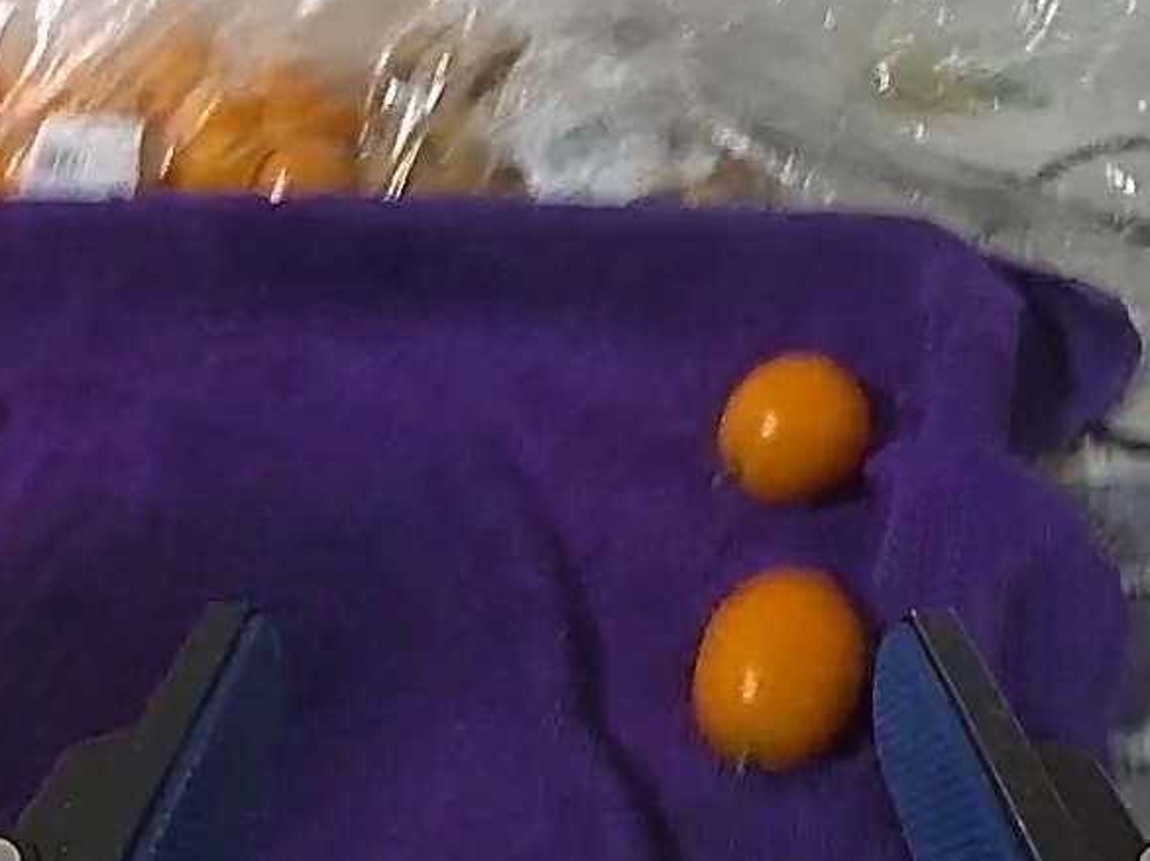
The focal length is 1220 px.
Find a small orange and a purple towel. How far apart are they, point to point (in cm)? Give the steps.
Small orange: pixel (777, 665), depth ≈ 21.0 cm
Purple towel: pixel (429, 435), depth ≈ 29.8 cm
Gap in the image plane ≈ 8.0 cm
Depth gap = 29.8 − 21.0 = 8.8 cm
Total distance = √(gap in the image plane² + depth gap²) = √(8.0² + 8.8²) = 11.9 cm
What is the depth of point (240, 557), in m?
0.27
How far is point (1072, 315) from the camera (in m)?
0.28
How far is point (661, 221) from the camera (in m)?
0.31
